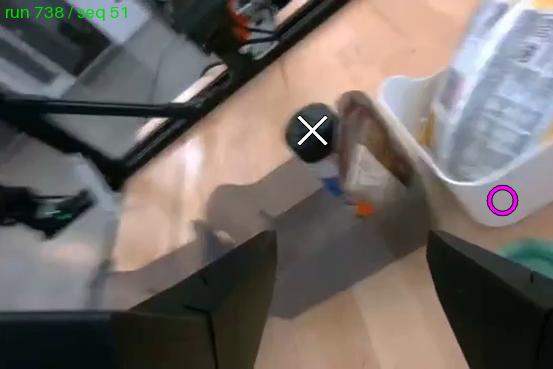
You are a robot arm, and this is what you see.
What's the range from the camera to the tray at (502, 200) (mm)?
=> 214 mm.
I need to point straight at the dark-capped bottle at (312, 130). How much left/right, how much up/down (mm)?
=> Left by 16 mm; up by 7 mm.
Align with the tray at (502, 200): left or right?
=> Right.
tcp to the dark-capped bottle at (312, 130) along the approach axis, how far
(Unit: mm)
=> 155 mm.
